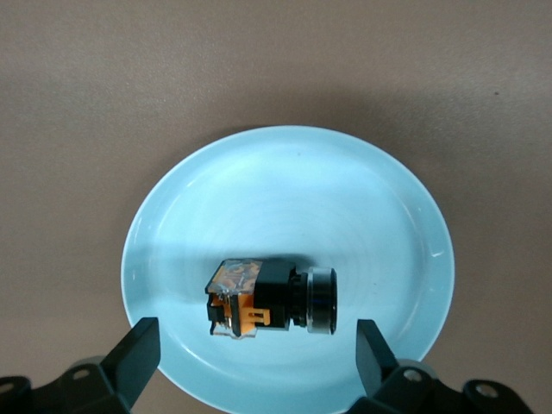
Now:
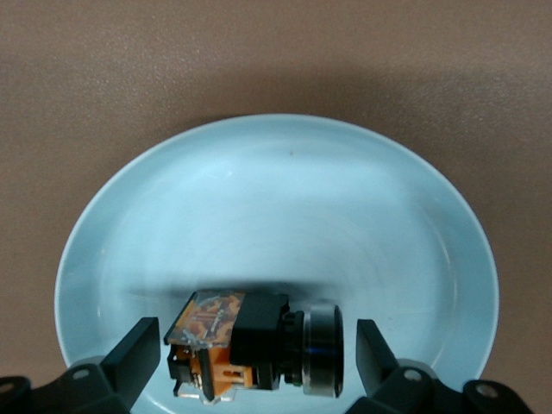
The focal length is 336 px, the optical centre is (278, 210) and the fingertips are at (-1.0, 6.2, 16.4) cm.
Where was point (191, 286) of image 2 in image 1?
[220, 256]
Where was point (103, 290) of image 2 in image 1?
[155, 258]
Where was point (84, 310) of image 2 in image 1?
[140, 273]
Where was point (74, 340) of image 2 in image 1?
[133, 294]
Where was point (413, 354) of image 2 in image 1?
[392, 313]
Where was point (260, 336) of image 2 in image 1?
[276, 288]
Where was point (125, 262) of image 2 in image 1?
[172, 236]
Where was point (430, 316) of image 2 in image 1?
[405, 282]
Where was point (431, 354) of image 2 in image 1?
[406, 314]
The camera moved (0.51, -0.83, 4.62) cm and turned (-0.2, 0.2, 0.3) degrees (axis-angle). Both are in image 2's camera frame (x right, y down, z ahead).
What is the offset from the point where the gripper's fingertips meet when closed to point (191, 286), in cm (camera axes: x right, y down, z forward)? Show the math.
In image 1: (220, 256)
Lens distortion: small
Corrected for the turn = (220, 256) rotated by (0.2, -0.2, -0.3) degrees = (219, 255)
Shift in y = 255 - 286 = -31 px
Pixels from centre = 255 - 210 = 45 px
Depth = (focal length * move down - pixels from centre * move ahead) / shift = (336 * (-0.83) - 45 * 4.62) / (-31) = (-278.88 - 207.9) / (-31) = -486.78 / (-31) = 15.7 cm
Right of the camera = (x - centre x) * depth / focal length = (191 - 278) * 15.7 / 336 = -4.1 cm
Down from the camera = (y - centre y) * depth / focal length = (286 - 210) * 15.7 / 336 = 3.6 cm
Offset = (right, down, depth) - fingertips = (-4.1, 3.6, 15.7) - (-1.0, 6.2, 16.4) = (-3.1, -2.6, -0.7) cm
Would the fingertips close on that exact spot? no
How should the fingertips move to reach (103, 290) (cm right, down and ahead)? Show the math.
In image 1: (155, 258)
Lens distortion: small
Corrected for the turn = (155, 258) rotated by (0.2, -0.2, -0.3) degrees = (154, 258)
Shift in x = 154 - 103 = 51 px
Pixels from centre = 154 - 278 = -124 px
Depth = (focal length * move right - pixels from centre * move ahead) / shift = (336 * 0.51 - (-124) * 4.62) / 51 = (171.36 - (-572.88)) / 51 = 744.24 / 51 = 14.6 cm
Right of the camera = (x - centre x) * depth / focal length = (103 - 278) * 14.6 / 336 = -7.6 cm
Down from the camera = (y - centre y) * depth / focal length = (290 - 210) * 14.6 / 336 = 3.5 cm
Offset = (right, down, depth) - fingertips = (-7.6, 3.5, 14.6) - (-1.0, 6.2, 16.4) = (-6.6, -2.7, -1.8) cm
Would the fingertips close on that exact spot? no
